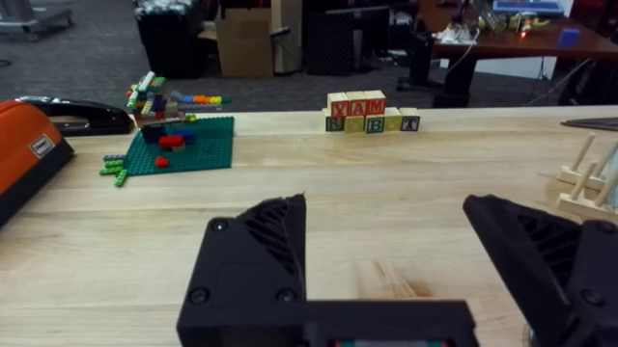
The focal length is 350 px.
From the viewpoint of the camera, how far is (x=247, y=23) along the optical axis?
2.931 metres

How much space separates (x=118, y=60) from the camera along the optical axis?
3730mm

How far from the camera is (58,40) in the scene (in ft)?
14.393

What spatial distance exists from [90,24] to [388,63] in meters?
4.304

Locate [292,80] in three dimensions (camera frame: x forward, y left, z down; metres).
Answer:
(3.169, 0.126, -0.871)

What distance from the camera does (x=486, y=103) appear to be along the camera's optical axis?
2.655 meters

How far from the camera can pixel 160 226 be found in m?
0.419

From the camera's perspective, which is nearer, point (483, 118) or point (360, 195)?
point (360, 195)

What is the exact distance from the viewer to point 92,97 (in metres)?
2.956

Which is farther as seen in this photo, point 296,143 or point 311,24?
point 311,24

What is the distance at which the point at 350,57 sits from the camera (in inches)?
123.30

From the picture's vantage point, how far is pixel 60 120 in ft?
2.040

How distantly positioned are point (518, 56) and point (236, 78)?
95.70 inches

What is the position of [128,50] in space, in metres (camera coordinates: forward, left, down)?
(3.972, 2.002, -1.430)

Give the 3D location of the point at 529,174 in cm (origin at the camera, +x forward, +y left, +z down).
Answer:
(49.5, -31.5, -0.3)

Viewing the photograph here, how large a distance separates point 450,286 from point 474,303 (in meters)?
0.025

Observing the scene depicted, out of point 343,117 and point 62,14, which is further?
point 62,14

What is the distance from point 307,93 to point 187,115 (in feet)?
7.857

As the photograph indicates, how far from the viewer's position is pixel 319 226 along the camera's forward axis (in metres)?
0.417

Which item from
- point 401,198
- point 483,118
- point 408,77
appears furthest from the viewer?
point 408,77

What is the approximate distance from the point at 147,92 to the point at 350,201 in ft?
1.205

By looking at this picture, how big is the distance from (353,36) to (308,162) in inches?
115.83

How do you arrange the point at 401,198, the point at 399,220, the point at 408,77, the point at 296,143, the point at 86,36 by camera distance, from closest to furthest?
the point at 399,220 < the point at 401,198 < the point at 296,143 < the point at 408,77 < the point at 86,36
